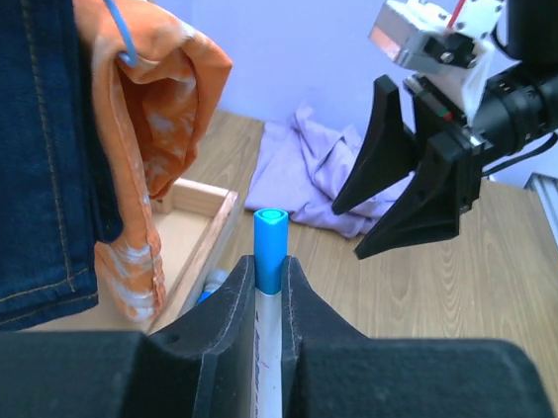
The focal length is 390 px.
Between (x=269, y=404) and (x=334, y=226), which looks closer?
(x=269, y=404)

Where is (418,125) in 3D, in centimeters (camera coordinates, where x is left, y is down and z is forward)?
(-10.0, -6.0, 27.5)

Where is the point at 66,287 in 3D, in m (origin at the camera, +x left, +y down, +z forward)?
(0.140, 0.052, 0.256)

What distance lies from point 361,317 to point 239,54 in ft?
1.871

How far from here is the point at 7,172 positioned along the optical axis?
0.195 meters

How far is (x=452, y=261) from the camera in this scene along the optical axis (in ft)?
1.888

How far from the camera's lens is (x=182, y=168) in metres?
0.401

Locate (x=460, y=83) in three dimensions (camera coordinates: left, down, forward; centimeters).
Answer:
(-10.7, -7.4, 22.6)

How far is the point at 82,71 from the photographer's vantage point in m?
0.204

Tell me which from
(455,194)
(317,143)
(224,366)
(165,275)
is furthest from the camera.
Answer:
(317,143)

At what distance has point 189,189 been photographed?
0.556m

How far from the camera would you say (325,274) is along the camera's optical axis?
53.0cm

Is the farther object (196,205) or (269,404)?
(196,205)

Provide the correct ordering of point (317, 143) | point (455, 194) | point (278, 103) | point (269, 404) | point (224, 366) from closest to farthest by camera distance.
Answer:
point (224, 366)
point (269, 404)
point (455, 194)
point (317, 143)
point (278, 103)

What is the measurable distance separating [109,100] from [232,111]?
0.669 meters

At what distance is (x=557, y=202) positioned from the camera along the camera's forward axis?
72.6 centimetres

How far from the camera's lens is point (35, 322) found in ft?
0.884

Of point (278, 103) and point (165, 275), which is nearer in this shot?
point (165, 275)

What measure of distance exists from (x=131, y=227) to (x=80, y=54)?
0.132 m

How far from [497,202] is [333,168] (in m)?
0.334

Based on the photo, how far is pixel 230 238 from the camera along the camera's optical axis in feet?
1.833

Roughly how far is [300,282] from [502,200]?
72.9 centimetres

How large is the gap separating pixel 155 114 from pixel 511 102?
0.276 metres
